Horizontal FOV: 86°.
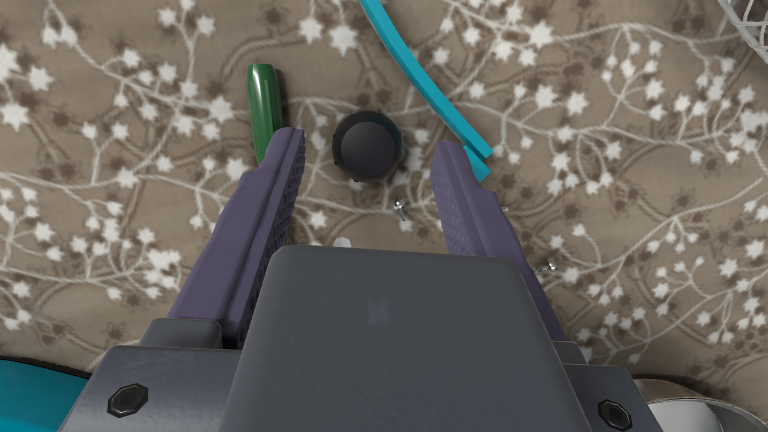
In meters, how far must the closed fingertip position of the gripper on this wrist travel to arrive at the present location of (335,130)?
0.035

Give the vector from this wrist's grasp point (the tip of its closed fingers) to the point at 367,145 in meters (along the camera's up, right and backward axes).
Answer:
(0.006, -0.002, -0.018)

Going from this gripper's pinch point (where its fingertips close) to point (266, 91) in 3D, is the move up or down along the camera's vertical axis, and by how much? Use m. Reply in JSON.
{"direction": "up", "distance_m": 0.031}

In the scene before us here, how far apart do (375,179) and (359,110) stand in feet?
0.110

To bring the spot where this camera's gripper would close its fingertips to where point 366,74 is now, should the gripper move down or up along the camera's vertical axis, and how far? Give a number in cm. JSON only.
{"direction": "up", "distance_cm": 4.3}

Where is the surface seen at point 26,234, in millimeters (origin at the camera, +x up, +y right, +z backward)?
(-9, -179, -209)

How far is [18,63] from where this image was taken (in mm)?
189

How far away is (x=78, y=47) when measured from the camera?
189 mm

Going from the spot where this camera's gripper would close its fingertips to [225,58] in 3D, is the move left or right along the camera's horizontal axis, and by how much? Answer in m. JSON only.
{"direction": "left", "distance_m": 0.068}

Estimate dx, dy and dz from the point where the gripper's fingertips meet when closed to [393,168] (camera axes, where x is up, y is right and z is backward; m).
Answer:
(-0.003, 0.010, -0.026)

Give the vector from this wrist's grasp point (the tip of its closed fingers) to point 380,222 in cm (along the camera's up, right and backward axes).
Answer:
(-2.8, 0.4, -5.2)

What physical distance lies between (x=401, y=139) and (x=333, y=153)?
0.104ft

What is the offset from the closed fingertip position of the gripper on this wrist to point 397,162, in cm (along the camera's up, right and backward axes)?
(0.0, 1.2, -2.5)

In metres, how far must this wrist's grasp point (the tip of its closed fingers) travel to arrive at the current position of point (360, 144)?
0.019

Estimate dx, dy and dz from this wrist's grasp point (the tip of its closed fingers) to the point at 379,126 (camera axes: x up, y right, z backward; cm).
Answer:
(1.5, 0.4, -1.7)

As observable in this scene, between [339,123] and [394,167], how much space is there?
0.033 metres

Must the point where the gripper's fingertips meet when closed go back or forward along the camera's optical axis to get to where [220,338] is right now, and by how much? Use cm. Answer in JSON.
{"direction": "back", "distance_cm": 9.0}

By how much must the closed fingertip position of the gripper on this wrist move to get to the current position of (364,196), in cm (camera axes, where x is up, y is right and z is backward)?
(-1.5, -0.4, -4.8)

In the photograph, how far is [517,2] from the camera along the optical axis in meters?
0.196

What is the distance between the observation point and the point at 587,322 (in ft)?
0.790
